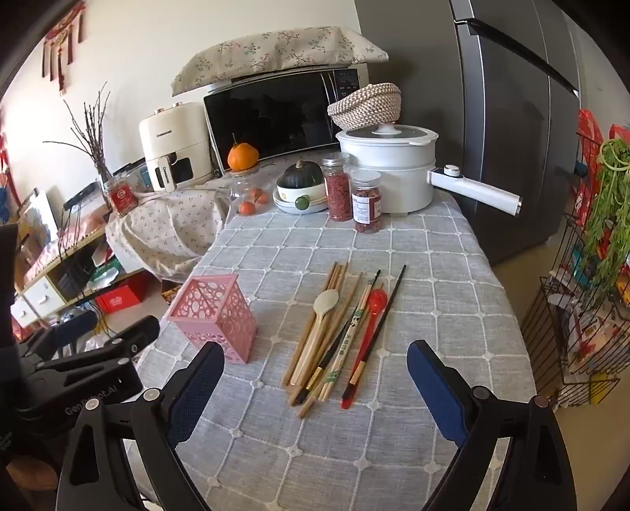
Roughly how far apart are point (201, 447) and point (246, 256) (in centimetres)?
36.6

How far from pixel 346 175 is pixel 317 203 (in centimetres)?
10.2

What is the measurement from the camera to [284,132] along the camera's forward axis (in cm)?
60.4

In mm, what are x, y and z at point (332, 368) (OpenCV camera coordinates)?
(18, 107, 267)

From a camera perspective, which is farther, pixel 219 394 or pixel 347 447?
pixel 219 394

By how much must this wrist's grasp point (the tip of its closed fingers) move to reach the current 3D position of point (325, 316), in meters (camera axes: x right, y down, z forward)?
(0.011, 0.018, 0.201)

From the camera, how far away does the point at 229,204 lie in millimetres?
697

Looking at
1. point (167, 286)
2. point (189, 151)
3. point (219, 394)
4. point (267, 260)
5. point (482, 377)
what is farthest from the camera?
point (167, 286)

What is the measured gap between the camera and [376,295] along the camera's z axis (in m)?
0.350

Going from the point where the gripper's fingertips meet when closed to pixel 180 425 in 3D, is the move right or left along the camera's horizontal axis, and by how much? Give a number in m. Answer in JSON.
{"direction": "left", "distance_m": 0.047}

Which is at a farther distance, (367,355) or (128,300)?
(128,300)

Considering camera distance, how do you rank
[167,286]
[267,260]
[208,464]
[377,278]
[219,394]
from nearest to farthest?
[208,464]
[219,394]
[377,278]
[267,260]
[167,286]

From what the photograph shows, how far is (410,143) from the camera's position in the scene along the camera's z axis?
377 mm

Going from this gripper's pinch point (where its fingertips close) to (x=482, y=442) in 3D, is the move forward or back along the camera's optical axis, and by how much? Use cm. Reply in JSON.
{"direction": "back", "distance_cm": 8.4}

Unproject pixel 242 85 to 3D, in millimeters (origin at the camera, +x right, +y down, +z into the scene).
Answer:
(-198, -508, 474)

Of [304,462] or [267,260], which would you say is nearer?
[304,462]

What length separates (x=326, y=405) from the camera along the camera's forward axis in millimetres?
245

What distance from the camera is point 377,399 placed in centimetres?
23.9

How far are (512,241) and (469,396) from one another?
957 mm

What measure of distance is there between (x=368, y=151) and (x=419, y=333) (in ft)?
1.138

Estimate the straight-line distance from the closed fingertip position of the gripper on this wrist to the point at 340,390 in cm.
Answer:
16.0

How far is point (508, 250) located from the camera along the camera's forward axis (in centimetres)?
72.1

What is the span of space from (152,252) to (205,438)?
0.695 meters

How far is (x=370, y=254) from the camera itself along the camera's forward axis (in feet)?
1.411

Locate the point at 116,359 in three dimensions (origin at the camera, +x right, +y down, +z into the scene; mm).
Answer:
(-105, 44, 89)

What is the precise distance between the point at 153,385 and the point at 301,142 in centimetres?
69.5

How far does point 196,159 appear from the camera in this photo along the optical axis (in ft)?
2.077
